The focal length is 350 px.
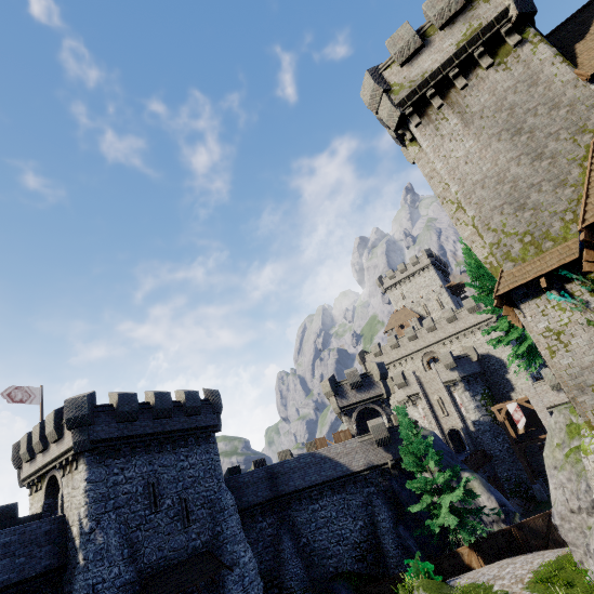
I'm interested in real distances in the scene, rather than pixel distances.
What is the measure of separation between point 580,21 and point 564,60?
4.25 metres

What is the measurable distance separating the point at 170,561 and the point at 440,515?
57.1 ft

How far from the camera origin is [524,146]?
50.1ft

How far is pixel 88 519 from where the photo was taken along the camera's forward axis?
18229 mm

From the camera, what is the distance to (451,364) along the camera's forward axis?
1733 inches

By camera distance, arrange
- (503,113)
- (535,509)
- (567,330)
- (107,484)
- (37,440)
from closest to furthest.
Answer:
(567,330), (503,113), (107,484), (37,440), (535,509)

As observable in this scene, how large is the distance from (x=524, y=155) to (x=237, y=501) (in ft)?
96.5

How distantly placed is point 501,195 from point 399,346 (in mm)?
40207

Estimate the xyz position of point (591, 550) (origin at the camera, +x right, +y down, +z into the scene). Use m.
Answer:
(11.09, 9.62, 13.14)

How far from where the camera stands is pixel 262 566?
26.3m

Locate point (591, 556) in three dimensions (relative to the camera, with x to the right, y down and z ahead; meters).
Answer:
(11.08, 9.85, 13.11)

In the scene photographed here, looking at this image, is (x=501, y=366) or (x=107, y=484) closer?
(x=107, y=484)

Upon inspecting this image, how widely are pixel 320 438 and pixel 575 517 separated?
72.5 ft

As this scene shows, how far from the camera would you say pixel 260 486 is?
2900 centimetres

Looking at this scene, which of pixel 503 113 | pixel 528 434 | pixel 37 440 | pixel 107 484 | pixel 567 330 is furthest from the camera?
pixel 528 434

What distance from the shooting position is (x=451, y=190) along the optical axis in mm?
16877

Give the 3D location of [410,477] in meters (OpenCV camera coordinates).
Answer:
(9.63, 15.54, 29.36)

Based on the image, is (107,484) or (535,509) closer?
(107,484)

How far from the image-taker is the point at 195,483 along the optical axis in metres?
23.8

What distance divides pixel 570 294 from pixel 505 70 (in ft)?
34.5

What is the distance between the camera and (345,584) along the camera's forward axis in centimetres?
2554

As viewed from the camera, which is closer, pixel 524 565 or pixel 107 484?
pixel 524 565

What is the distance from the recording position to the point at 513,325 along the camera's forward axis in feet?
78.2
